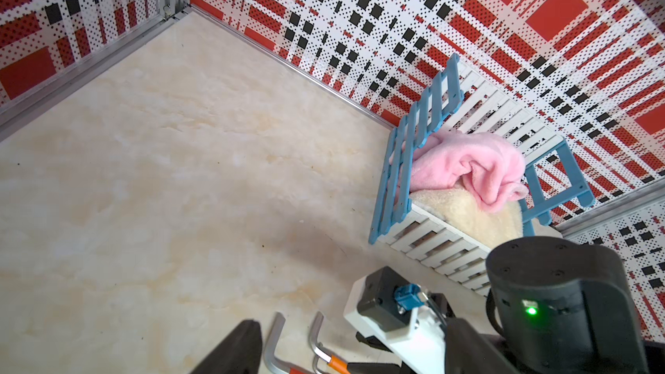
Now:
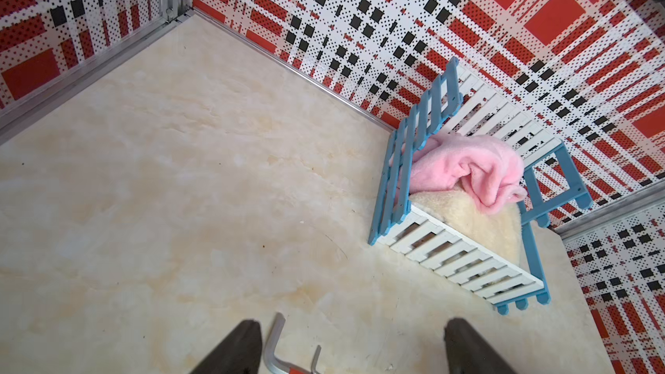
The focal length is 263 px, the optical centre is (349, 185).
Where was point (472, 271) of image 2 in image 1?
[472, 269]
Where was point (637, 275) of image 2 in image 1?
[638, 273]
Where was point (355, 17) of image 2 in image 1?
[354, 13]
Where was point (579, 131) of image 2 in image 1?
[581, 128]
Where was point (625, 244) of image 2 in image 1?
[626, 241]
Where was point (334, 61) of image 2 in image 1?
[333, 58]
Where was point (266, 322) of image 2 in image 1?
[266, 322]
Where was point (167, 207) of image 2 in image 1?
[165, 207]
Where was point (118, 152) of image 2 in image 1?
[115, 151]
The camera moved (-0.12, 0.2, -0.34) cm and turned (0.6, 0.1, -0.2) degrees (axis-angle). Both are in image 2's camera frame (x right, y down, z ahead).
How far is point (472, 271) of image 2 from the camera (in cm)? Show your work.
In image 1: (472, 269)
Lens distortion: small
Without the rotation = (472, 269) rotated by (-0.6, -0.1, 0.2) degrees = (472, 272)
Parallax in y = 272 − 271 = 1 px, too small to triangulate
Depth ≈ 45.4 cm
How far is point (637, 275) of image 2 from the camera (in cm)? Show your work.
In image 1: (638, 273)
Lens distortion: small
Without the rotation = (638, 273) rotated by (-0.6, -0.1, 0.2) degrees = (638, 277)
Parallax in y = 277 − 275 = 2 px, too small to triangulate
Depth ≈ 69.7 cm
